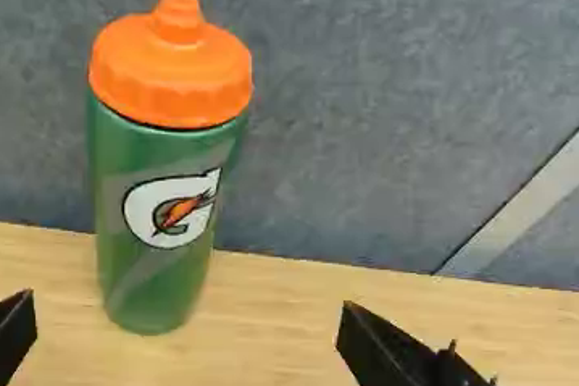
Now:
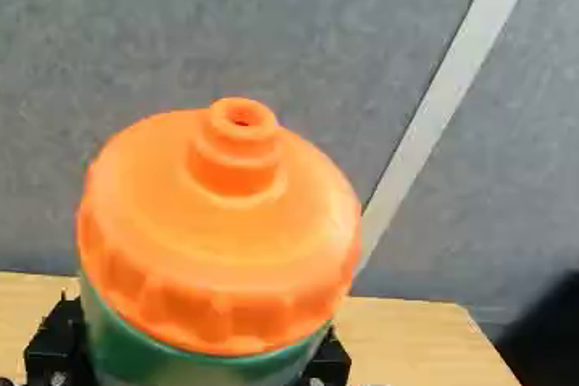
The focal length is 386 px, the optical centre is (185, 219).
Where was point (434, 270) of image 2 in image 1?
out of view
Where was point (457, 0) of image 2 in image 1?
out of view
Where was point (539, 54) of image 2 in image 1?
out of view
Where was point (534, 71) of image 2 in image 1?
out of view
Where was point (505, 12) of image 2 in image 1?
out of view
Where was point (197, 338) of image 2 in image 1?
moved
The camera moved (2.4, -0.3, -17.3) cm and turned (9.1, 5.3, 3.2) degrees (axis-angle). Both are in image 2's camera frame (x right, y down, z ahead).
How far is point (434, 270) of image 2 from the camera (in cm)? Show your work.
Match in image 1: out of view, so can't triangulate
Depth ≈ 55.6 cm
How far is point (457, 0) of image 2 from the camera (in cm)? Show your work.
Match in image 1: out of view, so can't triangulate
Depth ≈ 34.2 cm
